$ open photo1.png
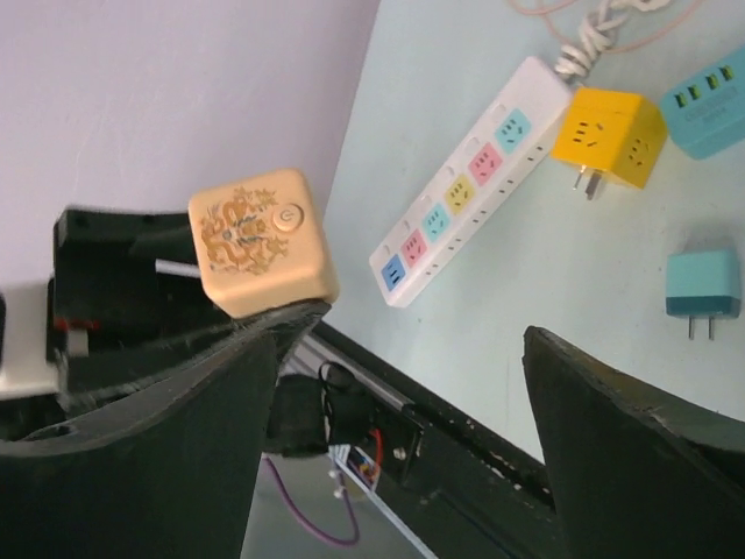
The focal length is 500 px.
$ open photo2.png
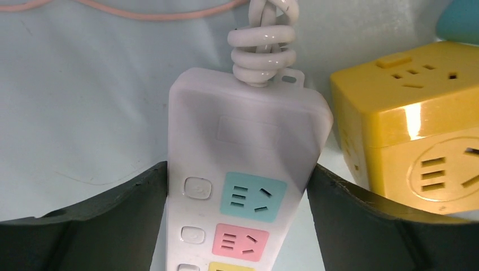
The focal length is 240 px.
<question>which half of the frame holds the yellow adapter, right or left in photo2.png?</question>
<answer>right</answer>
